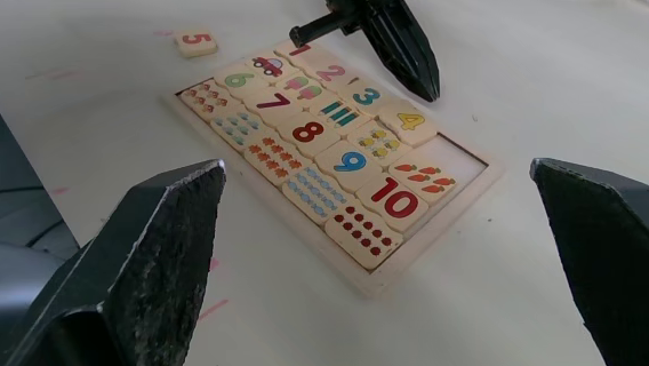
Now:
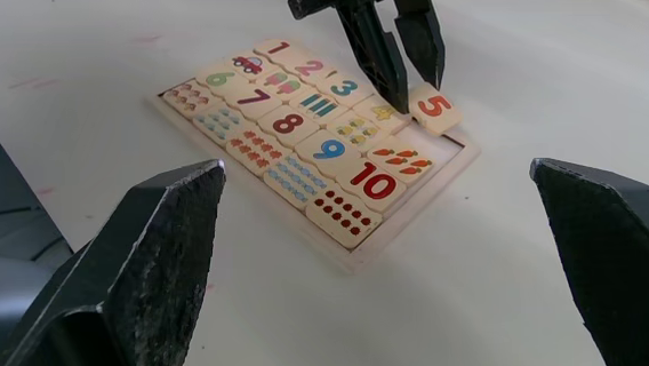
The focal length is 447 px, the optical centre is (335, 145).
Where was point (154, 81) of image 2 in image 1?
[172, 80]
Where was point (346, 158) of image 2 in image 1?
[367, 172]
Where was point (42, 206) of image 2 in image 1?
[54, 207]
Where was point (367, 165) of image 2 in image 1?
[388, 180]
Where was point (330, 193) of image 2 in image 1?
[350, 209]
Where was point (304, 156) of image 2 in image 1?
[324, 167]
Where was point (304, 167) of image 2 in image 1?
[324, 180]
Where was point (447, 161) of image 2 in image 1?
[470, 181]
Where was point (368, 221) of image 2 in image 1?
[389, 241]
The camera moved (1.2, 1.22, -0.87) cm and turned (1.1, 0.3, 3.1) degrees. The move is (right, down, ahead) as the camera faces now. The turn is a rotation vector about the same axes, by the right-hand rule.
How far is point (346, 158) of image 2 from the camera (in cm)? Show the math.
In image 1: (367, 172)
Lens distortion: small
Corrected for the turn = (367, 172) rotated by (-1.1, -0.3, -3.1) degrees = (366, 179)
Disparity in y = 179 - 158 = 21 px
Pixels from centre = 179 - 145 = 34 px
Depth = (focal length × move down - pixels from centre × move ahead) / disparity = (447 × 1.22 - 34 × (-0.87)) / 21 = (545.34 - (-29.58)) / 21 = 574.92 / 21 = 27.4 cm
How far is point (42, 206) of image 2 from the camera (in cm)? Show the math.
In image 1: (54, 207)
Lens distortion: small
Corrected for the turn = (54, 207) rotated by (-1.1, -0.3, -3.1) degrees = (54, 231)
Disparity in y = 231 - 206 = 25 px
Pixels from centre = 231 - 145 = 86 px
Depth = (focal length × move down - pixels from centre × move ahead) / disparity = (447 × 1.22 - 86 × (-0.87)) / 25 = (545.34 - (-74.82)) / 25 = 620.16 / 25 = 24.8 cm
